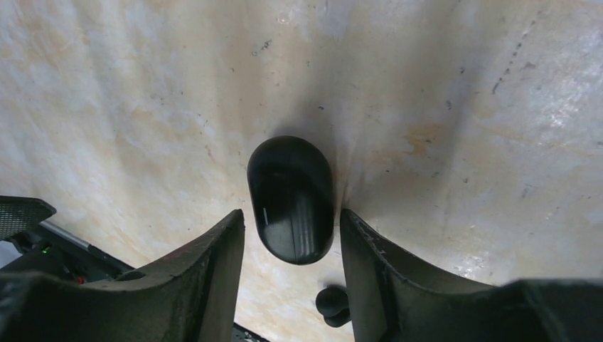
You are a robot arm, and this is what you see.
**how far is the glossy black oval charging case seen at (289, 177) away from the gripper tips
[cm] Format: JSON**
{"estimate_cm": 3.1}

